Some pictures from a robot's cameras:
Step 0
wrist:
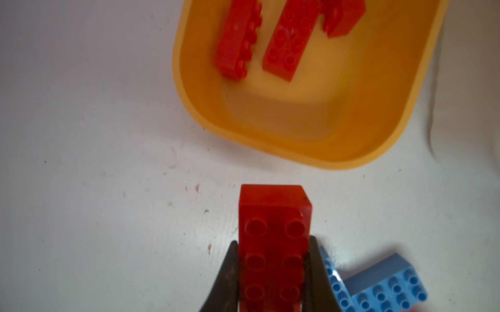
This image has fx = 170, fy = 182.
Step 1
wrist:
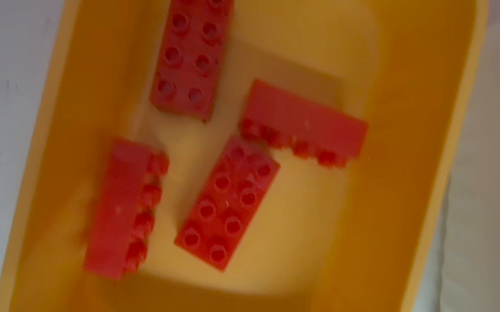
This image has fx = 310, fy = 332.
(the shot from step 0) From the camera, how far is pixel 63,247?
The camera's distance to pixel 63,247 comes out to 203 millimetres.
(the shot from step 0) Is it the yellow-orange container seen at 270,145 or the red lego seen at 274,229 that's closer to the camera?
Looking at the yellow-orange container seen at 270,145 and the red lego seen at 274,229, the camera sits closer to the red lego.
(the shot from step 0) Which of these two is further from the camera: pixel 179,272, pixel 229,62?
Between pixel 179,272 and pixel 229,62, the greater distance from the camera belongs to pixel 179,272.
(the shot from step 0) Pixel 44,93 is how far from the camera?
Seen from the camera, pixel 44,93 lies at a depth of 197 millimetres.
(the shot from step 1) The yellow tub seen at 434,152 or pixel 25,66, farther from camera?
Between the yellow tub seen at 434,152 and pixel 25,66, the one lying at greater depth is pixel 25,66.
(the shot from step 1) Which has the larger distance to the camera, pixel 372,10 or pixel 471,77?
Given pixel 372,10 and pixel 471,77, the farther one from the lens is pixel 372,10.
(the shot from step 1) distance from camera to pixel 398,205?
Judging by eye, pixel 398,205 is 152 millimetres from the camera.
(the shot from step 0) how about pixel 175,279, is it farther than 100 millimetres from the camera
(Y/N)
Y
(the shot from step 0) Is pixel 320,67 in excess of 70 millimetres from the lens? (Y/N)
Y
